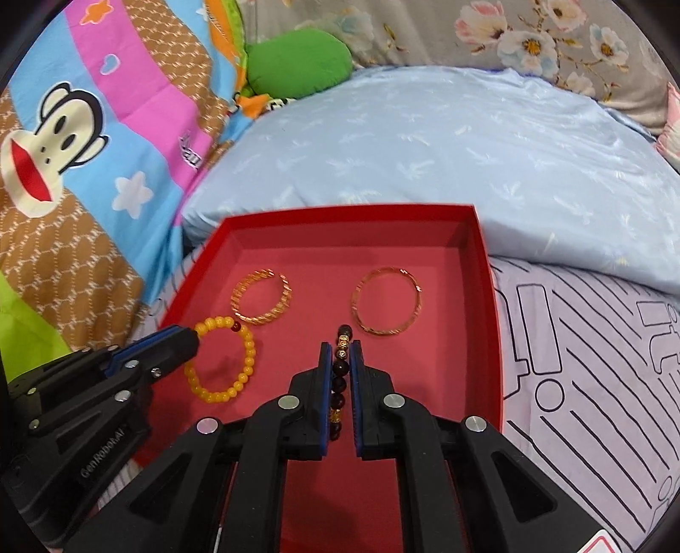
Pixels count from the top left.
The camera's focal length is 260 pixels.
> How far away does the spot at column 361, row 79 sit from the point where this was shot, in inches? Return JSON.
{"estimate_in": 24.4}
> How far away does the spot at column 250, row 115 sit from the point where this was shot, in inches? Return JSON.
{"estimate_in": 20.6}
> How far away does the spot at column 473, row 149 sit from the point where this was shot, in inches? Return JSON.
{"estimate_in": 10.4}
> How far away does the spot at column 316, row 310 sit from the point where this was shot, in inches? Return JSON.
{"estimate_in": 8.4}
